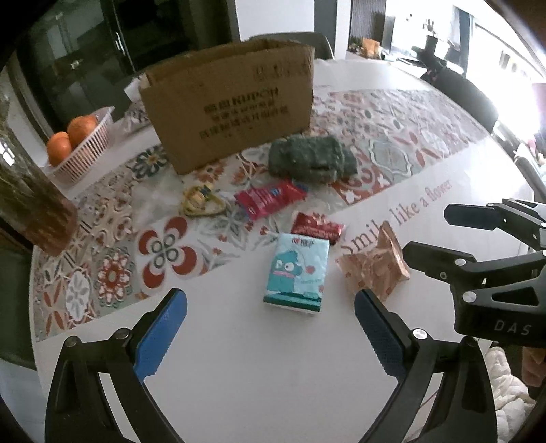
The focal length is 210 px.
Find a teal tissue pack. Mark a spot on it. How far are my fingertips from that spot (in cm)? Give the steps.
Where the fingertips would meet: pixel (270, 286), depth ~ 13.1 cm
Teal tissue pack: pixel (297, 273), depth ~ 18.7 cm
Ahead = object depth - fingertip depth = 18.7 - 13.1 = 5.6 cm
Right of the fingertips ~ 2.5 cm
Down from the fingertips ~ 0.3 cm
Distance = sqrt(ahead**2 + right**2 + down**2) = sqrt(5.6**2 + 2.5**2 + 0.3**2) = 6.1 cm
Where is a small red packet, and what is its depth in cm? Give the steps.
Location: (317, 227)
Edge pixels: (294, 220), (341, 234)
Span in pixels = sqrt((341 - 294)**2 + (234 - 220)**2) = 49 px
Physical span ~ 5.3 cm
Depth = focal length * physical span / span in pixels = 210 * 5.3 / 49 = 22.7 cm
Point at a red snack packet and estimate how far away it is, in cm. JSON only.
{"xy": [270, 199], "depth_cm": 23.0}
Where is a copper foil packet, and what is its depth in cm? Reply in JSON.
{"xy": [374, 269], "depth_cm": 18.2}
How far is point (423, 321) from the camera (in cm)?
17.7
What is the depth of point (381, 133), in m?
0.328
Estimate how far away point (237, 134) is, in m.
0.275
